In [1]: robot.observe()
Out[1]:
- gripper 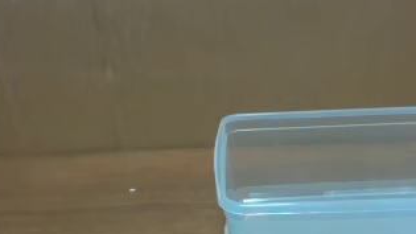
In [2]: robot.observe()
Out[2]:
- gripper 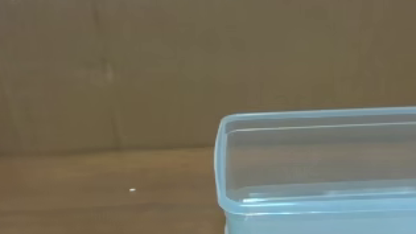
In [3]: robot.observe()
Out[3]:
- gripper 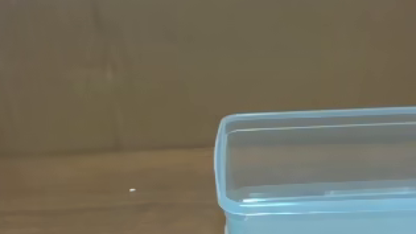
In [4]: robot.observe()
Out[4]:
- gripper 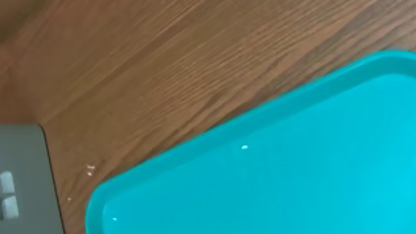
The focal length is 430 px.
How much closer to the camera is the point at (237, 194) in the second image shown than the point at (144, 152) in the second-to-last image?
17.6 cm
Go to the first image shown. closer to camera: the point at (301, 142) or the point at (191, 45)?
the point at (301, 142)
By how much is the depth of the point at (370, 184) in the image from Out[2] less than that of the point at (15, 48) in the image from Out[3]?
13.4 cm
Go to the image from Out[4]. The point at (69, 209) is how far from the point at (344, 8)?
40.9 cm
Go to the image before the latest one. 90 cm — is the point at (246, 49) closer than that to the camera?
yep
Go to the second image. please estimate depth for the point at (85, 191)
53.8 cm
